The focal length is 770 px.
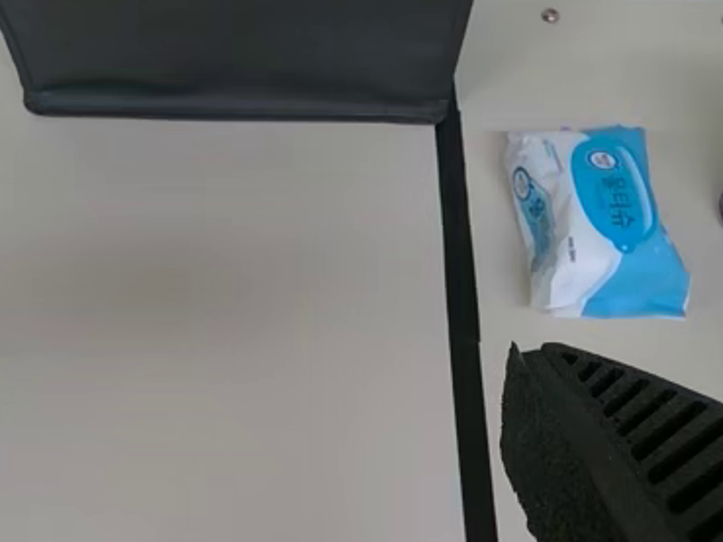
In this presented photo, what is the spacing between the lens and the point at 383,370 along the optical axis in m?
0.46

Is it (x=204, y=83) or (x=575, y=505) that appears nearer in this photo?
(x=575, y=505)

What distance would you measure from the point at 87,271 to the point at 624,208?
0.33 m

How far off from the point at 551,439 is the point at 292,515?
34.5cm

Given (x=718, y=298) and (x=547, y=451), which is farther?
(x=718, y=298)

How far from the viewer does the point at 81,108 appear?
0.53 m

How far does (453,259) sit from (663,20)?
281 millimetres

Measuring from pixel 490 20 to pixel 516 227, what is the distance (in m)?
0.19

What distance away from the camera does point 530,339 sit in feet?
1.59

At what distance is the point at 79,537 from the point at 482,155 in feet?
1.17

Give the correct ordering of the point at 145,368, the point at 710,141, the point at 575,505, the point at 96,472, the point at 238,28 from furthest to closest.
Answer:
the point at 710,141 > the point at 238,28 > the point at 145,368 > the point at 96,472 > the point at 575,505

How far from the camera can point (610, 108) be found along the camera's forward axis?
1.895ft

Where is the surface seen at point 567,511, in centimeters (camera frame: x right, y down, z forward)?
(2.5, 2.9, 9.3)

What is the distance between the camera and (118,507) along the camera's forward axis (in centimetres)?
41.0

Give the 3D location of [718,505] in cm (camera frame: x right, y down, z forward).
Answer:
(3.6, 2.4, 7.9)

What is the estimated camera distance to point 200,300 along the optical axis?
0.47 metres

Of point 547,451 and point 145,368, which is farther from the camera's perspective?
point 145,368

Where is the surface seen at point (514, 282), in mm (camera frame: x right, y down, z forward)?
(96, 8, 501)

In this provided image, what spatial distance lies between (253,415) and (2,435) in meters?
0.14

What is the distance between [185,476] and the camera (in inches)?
16.61

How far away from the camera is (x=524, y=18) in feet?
2.02

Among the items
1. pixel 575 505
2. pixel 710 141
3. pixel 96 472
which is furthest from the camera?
pixel 710 141

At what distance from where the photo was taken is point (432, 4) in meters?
0.48
